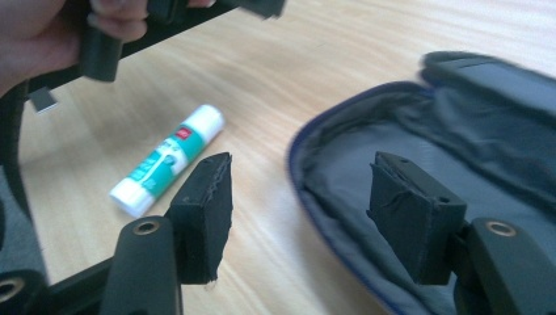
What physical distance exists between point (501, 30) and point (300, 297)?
0.342 metres

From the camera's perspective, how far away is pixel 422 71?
0.721 ft

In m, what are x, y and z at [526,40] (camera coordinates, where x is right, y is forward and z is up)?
(0.250, 0.284, 0.117)

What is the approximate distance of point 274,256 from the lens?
165 millimetres

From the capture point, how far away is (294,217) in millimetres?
180

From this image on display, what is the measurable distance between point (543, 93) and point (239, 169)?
0.708ft

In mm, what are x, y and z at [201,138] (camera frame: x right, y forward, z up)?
(-58, 216, 14)

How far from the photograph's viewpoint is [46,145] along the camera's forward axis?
0.261m

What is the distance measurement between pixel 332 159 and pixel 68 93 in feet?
1.006

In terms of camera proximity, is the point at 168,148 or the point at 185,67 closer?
the point at 168,148

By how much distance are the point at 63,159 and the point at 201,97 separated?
13.0 centimetres

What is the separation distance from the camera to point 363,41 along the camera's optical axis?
31.8 cm

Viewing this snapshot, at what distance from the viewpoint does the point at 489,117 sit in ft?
0.590

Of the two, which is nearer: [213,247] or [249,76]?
[213,247]

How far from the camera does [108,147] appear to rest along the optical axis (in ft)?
0.811

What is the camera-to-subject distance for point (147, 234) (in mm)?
64

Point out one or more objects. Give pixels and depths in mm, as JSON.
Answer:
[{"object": "glue stick", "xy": [168, 160], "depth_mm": 199}]

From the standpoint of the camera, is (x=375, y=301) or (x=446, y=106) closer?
(x=375, y=301)
